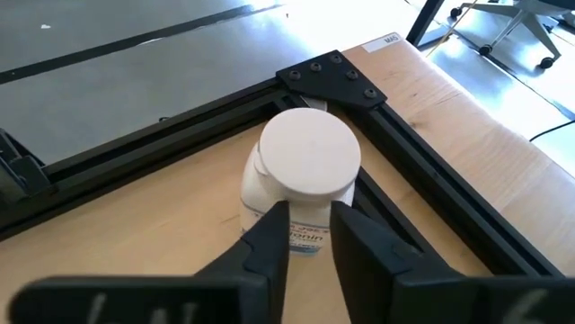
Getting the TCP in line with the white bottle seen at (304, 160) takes 0.5 cm to the left and 1.9 cm up.
